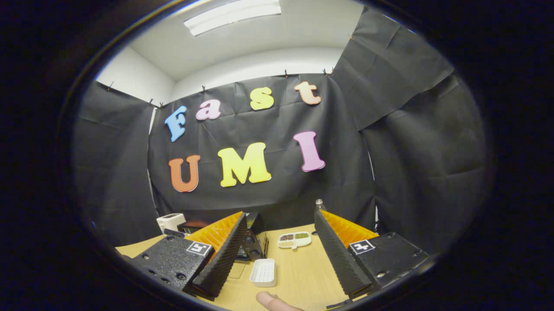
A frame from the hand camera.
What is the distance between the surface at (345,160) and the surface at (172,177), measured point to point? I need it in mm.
1335
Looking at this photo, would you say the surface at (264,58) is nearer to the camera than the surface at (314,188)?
no
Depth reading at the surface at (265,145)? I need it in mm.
965
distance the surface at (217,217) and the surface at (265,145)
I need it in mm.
676
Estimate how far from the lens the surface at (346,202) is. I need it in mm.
845
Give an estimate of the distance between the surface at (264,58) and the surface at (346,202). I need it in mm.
2221
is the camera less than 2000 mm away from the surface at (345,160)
yes
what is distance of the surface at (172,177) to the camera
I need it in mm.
868
